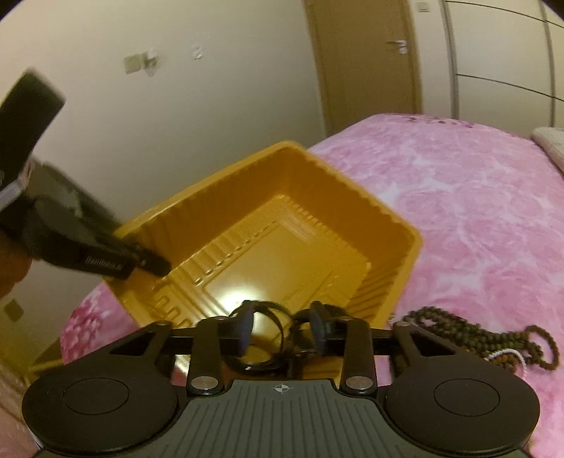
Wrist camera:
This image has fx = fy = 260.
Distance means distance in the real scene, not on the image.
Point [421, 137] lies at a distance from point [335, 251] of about 68.4cm.
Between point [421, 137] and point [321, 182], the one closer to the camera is point [321, 182].
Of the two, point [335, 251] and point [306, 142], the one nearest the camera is point [335, 251].
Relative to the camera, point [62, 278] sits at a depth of 92.5cm.
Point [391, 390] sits 5.2cm from the camera.
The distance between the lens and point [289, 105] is 187.0cm.
